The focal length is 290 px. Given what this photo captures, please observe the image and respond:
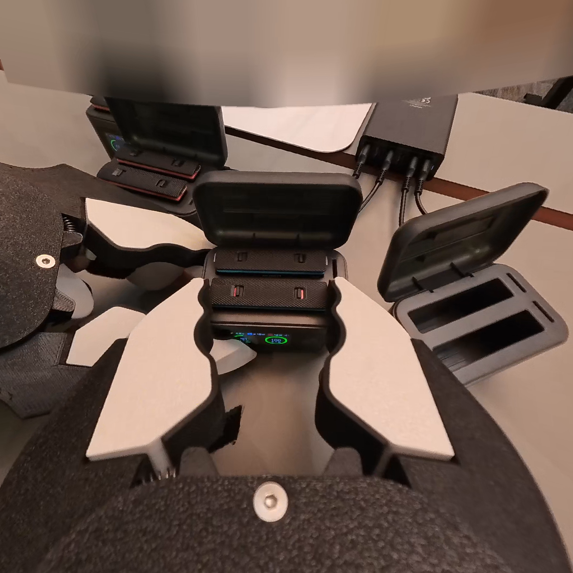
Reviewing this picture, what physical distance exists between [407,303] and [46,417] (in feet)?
0.679

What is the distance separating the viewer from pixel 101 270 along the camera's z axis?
0.154 meters

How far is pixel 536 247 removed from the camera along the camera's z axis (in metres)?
0.234

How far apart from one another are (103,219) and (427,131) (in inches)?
10.30

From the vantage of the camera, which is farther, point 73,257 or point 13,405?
point 73,257

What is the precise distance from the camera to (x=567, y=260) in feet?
0.749

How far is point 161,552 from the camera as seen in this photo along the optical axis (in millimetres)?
41

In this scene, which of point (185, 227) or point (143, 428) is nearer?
point (143, 428)

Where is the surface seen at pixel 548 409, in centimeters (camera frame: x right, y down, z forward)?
(15.0, 7.1, 17.2)

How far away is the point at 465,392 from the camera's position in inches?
2.95

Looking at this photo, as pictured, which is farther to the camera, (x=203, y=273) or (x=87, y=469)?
(x=203, y=273)

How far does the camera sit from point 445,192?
0.860 ft

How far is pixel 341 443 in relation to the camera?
0.232 ft

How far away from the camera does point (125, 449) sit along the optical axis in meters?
0.058

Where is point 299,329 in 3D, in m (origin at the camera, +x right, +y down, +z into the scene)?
(0.006, 0.021, 0.138)

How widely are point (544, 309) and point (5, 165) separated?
0.818 feet

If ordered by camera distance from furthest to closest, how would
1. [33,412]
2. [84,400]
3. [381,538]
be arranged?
[33,412]
[84,400]
[381,538]

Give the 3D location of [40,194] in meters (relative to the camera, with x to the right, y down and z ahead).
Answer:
(-0.100, -0.037, 0.113)

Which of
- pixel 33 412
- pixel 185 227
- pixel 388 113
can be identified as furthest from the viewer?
pixel 388 113

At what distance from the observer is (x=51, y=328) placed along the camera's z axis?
0.109m

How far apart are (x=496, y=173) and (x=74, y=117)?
415mm

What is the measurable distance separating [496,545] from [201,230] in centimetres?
16.3
